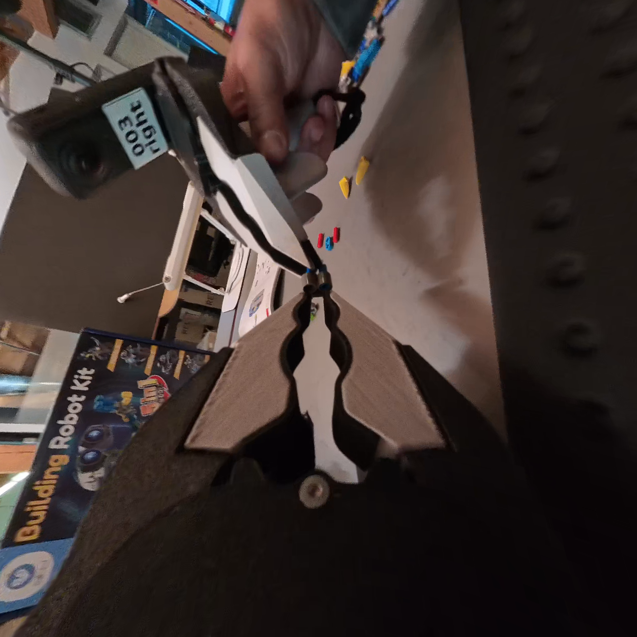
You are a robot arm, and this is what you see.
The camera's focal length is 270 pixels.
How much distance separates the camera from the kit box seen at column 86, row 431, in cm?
Approximately 36.1 cm
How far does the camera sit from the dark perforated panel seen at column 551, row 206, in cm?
Approximately 9.1 cm
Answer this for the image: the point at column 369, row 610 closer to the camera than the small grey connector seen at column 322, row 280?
Yes
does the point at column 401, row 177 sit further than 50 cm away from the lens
No
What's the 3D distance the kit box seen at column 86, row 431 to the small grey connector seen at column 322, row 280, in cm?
Approximately 42.4 cm
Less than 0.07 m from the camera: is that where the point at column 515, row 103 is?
No
